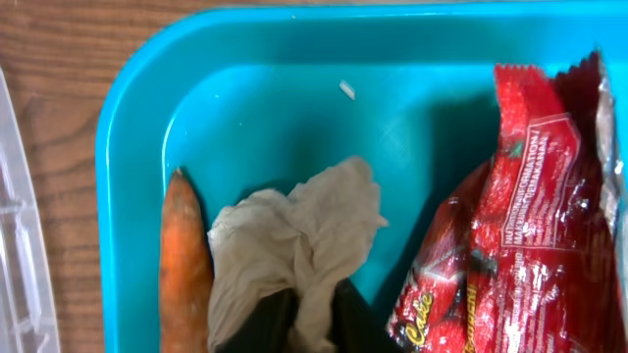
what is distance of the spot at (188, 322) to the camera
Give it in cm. That's 10.4 cm.
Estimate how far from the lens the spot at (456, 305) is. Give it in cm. About 8.9 cm from the camera.
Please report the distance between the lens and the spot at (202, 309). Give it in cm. Roughly 10.5 cm from the viewpoint.
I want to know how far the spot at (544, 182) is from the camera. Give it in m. I'd say 0.075 m.
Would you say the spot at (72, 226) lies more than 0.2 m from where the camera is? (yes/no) no
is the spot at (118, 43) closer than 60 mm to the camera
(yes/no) no
